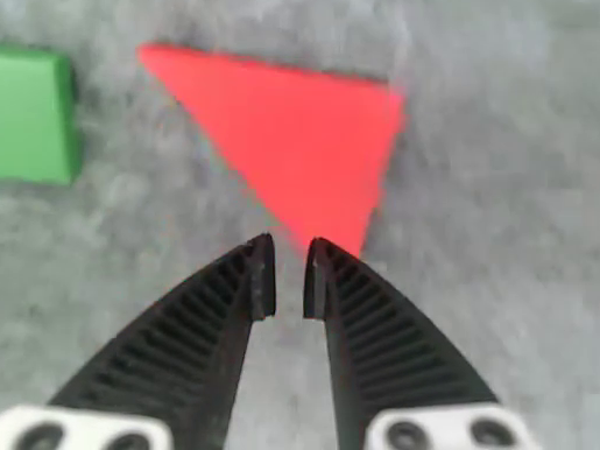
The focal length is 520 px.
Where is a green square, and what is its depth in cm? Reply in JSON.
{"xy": [2, 112], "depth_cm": 13.7}
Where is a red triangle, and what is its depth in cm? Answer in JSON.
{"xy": [303, 141], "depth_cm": 15.0}
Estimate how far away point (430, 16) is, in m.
0.14
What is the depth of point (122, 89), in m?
0.14
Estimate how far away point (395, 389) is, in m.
0.08
